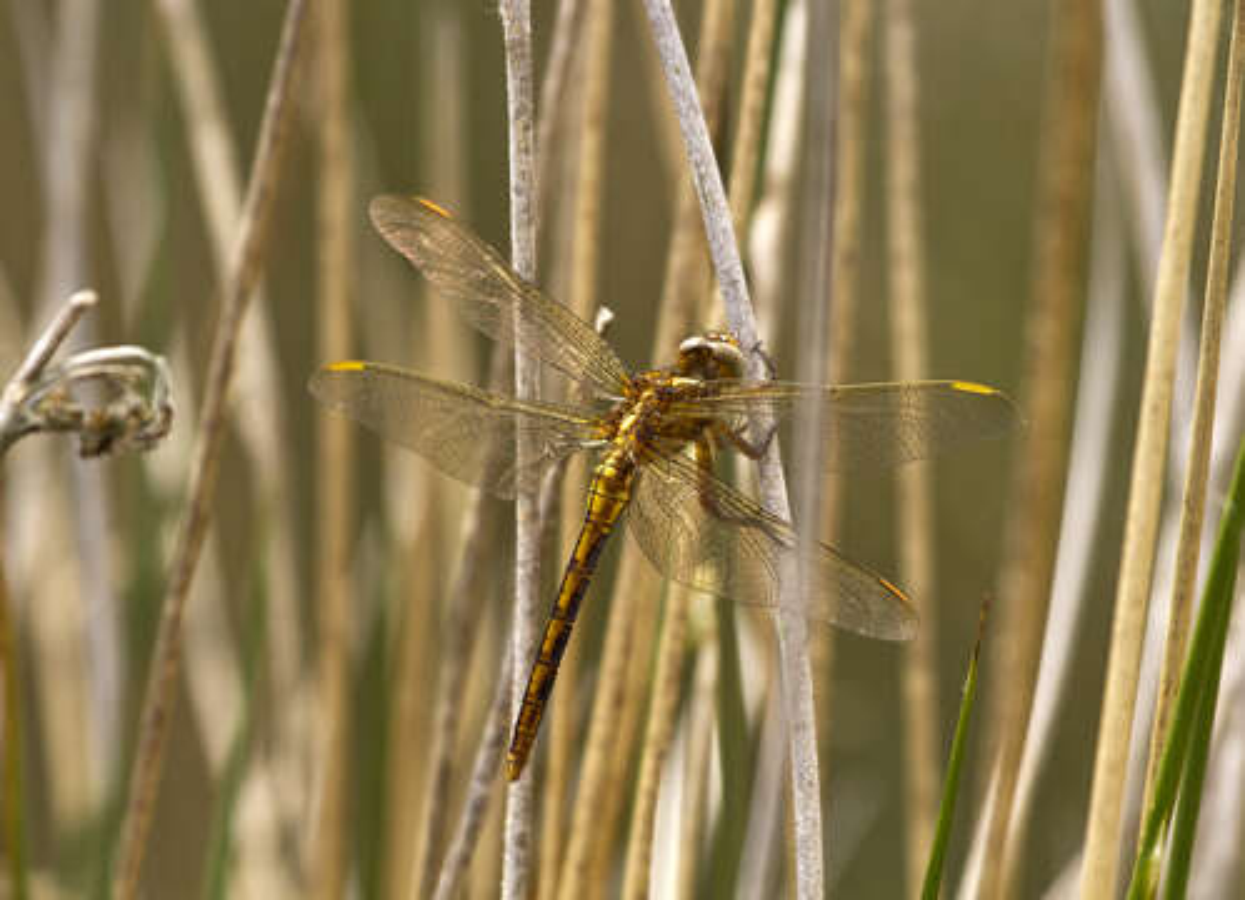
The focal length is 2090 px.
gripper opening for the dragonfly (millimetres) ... 55
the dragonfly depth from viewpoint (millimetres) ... 184
